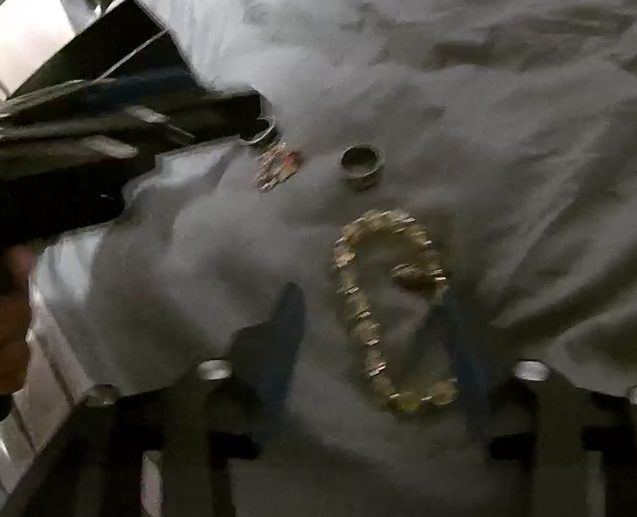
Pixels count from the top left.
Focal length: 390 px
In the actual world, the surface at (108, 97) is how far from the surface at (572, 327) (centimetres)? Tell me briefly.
Just about 20.9 centimeters.
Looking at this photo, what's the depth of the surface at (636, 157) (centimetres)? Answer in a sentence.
The camera is 10.5 centimeters from the surface at (636, 157).
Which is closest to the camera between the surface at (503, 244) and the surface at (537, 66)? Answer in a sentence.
Pretty sure it's the surface at (503, 244).
